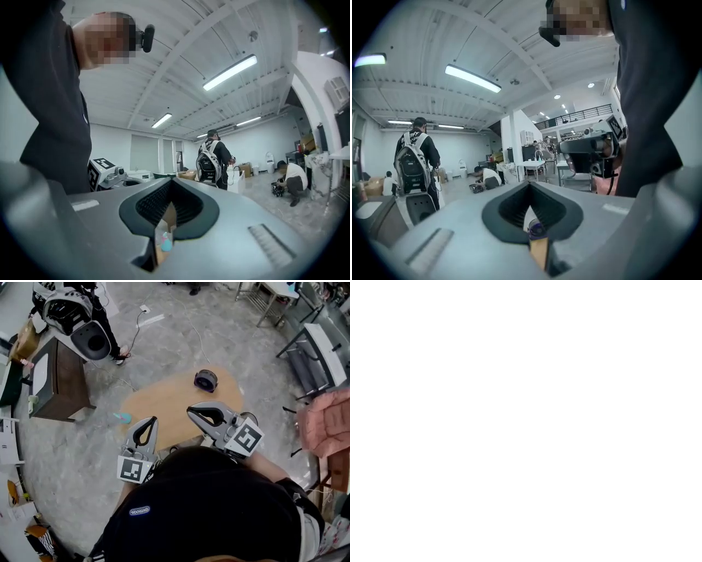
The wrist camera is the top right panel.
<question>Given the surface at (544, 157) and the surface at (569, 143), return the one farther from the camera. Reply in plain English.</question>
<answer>The surface at (544, 157).</answer>
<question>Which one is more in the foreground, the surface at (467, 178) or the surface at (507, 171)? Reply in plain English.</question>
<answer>The surface at (507, 171) sits closer.</answer>
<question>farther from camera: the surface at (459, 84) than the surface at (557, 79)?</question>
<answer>No</answer>
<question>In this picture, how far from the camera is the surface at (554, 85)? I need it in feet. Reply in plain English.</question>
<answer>It's 6.5 ft away.</answer>
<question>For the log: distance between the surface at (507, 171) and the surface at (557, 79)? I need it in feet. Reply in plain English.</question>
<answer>Looks like 10.0 ft.</answer>
